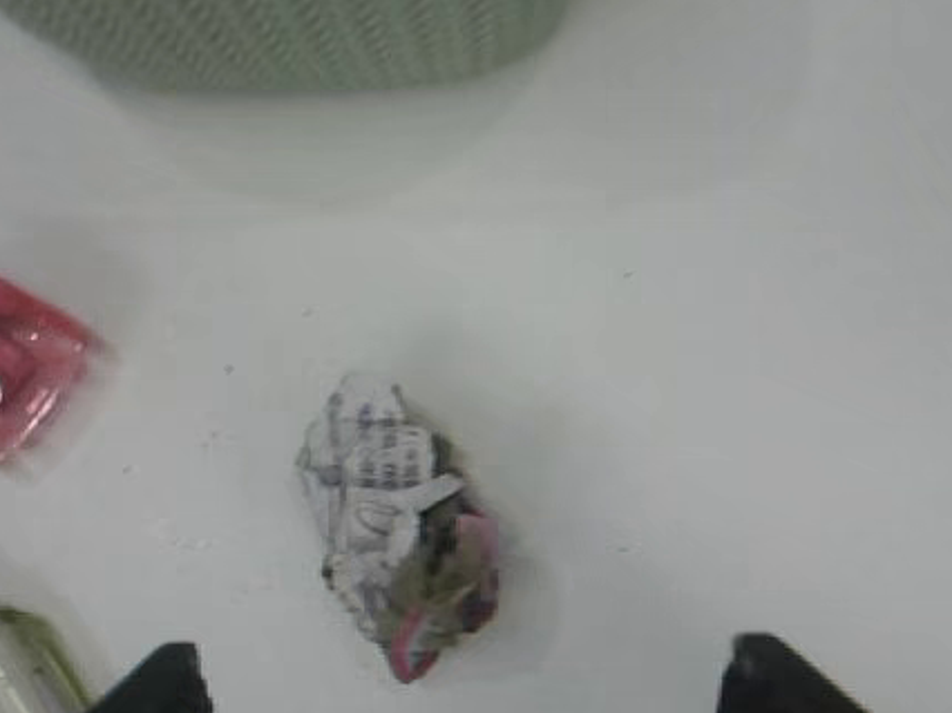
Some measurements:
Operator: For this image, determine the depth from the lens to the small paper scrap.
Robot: Approximately 7.8 in
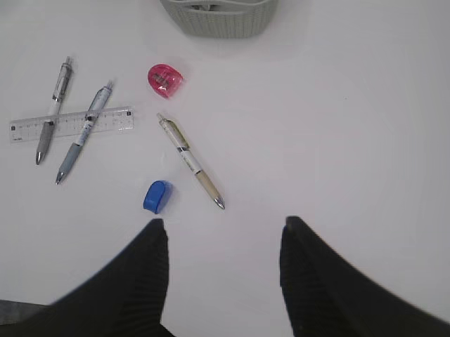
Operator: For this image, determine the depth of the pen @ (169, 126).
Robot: Approximately 17.2 in
